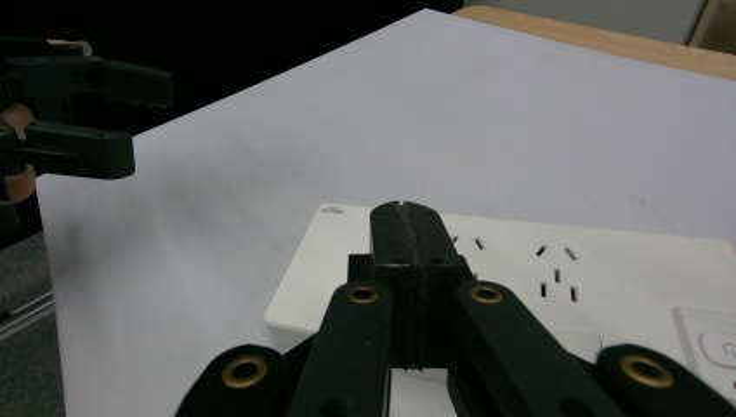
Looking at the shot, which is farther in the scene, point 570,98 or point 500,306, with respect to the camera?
point 570,98

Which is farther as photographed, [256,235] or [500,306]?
[256,235]

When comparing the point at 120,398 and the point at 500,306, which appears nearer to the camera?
the point at 500,306

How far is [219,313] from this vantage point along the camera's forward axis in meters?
0.220

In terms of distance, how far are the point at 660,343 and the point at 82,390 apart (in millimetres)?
276

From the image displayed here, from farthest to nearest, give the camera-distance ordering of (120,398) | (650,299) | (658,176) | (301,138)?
(301,138) → (658,176) → (120,398) → (650,299)

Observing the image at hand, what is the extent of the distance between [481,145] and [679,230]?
0.135m

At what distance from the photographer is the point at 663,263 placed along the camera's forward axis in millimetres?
173

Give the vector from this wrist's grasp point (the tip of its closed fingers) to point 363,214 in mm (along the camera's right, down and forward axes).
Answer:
(-11, -3, 114)

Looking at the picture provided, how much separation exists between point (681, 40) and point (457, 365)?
1.515 metres

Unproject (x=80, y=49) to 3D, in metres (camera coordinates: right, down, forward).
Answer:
(-0.185, -0.103, 0.242)

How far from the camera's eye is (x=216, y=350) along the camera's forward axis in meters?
0.204

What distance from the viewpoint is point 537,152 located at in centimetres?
27.9

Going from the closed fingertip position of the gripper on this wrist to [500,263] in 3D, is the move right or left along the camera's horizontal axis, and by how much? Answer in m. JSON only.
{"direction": "right", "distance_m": 0.057}

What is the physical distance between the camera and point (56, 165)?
0.172 m

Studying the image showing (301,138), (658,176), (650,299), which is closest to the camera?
(650,299)

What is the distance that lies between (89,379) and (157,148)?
22.9 centimetres

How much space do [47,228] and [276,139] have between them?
0.197 meters

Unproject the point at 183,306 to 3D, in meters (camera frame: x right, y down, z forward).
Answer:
(-0.112, 0.060, 0.228)

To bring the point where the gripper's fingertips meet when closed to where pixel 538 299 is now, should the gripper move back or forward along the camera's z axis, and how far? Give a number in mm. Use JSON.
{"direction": "forward", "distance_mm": 58}

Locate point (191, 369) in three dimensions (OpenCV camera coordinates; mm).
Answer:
(-93, 85, 198)

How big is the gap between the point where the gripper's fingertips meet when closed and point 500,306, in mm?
52

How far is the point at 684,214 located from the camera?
0.724 ft

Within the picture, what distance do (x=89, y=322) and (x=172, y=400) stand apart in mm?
88

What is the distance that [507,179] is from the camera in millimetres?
263

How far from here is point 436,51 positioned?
42.7 cm

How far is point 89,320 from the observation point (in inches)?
9.09
